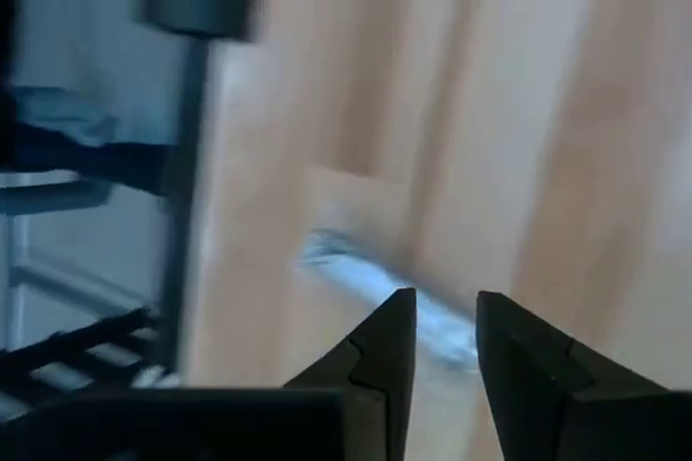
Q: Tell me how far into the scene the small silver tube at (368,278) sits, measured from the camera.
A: 17 centimeters
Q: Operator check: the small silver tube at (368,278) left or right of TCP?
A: left
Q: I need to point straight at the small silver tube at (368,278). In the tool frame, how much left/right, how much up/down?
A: 3 centimeters left, 2 centimeters down
